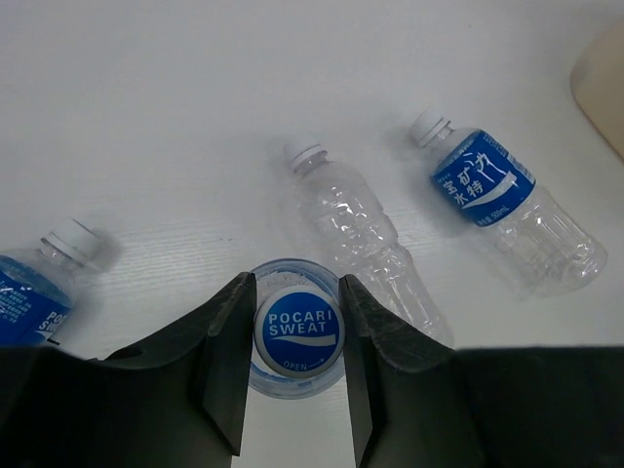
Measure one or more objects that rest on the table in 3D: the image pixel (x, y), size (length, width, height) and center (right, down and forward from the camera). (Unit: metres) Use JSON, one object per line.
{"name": "clear plastic bottle", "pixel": [550, 253], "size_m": [0.224, 0.053, 0.063], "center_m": [0.173, -0.021, 0.347]}

